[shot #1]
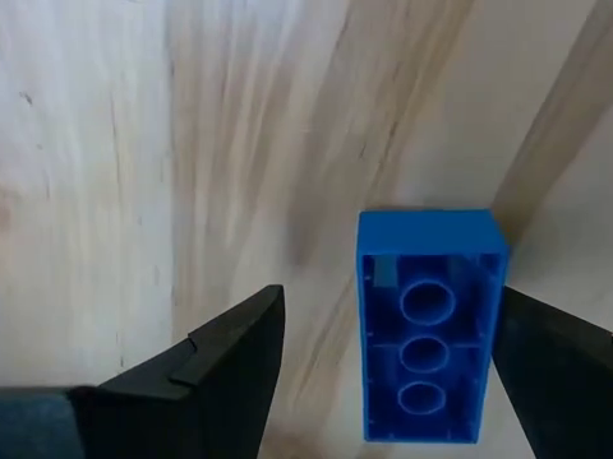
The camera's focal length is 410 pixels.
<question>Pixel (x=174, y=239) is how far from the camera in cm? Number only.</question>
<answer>13.4</answer>
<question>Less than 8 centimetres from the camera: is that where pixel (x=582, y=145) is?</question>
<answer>no</answer>
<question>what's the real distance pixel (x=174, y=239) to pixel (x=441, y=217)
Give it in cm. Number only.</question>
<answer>8.1</answer>
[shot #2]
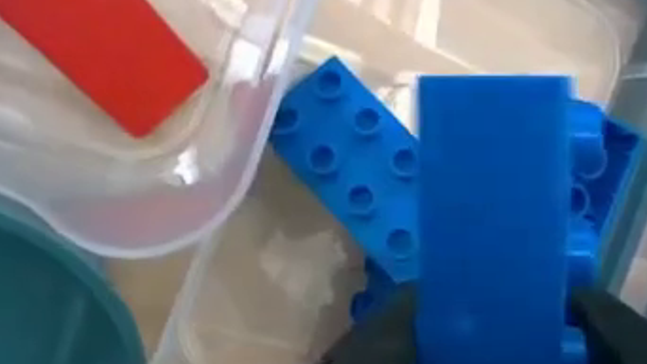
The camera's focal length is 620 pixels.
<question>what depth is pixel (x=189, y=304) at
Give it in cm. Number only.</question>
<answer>21.1</answer>
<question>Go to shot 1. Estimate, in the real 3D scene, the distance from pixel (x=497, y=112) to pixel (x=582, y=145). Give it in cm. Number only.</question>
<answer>2.5</answer>
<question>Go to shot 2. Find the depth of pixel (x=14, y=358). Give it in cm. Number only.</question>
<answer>19.5</answer>
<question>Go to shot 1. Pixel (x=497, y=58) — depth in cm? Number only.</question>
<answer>9.4</answer>
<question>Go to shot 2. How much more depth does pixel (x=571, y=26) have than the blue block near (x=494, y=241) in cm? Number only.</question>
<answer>15.1</answer>
